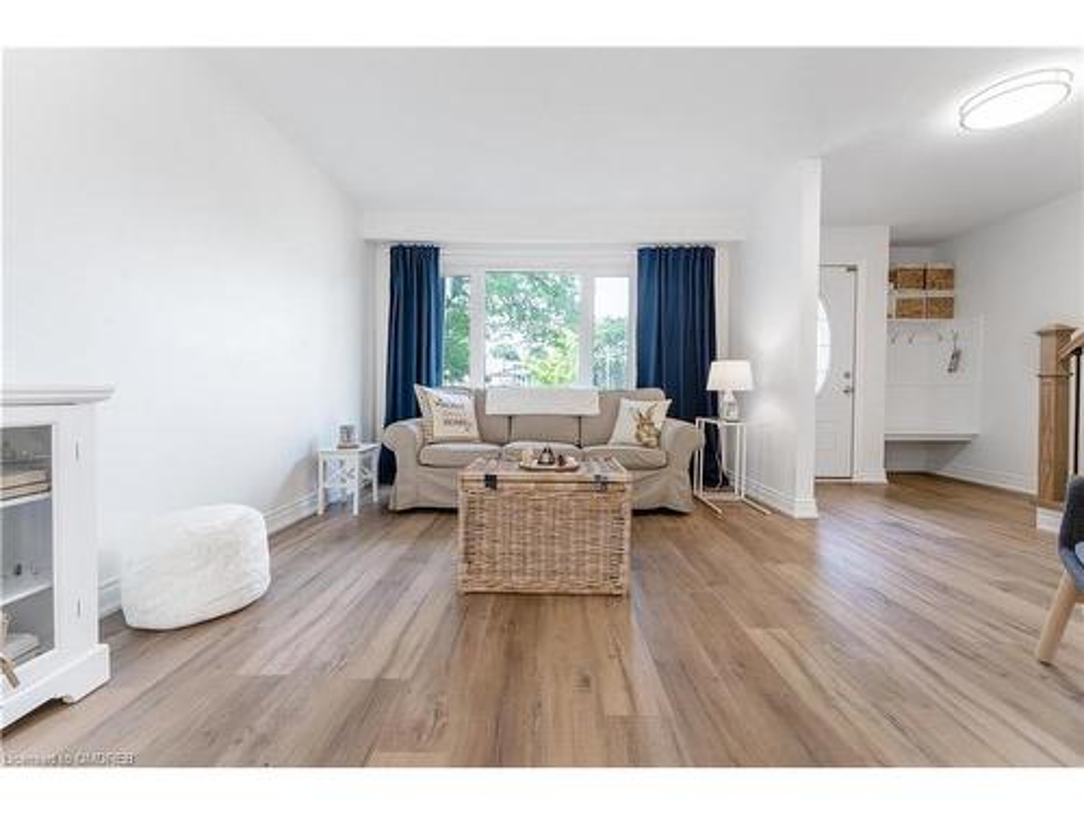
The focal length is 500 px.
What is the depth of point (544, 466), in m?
2.314
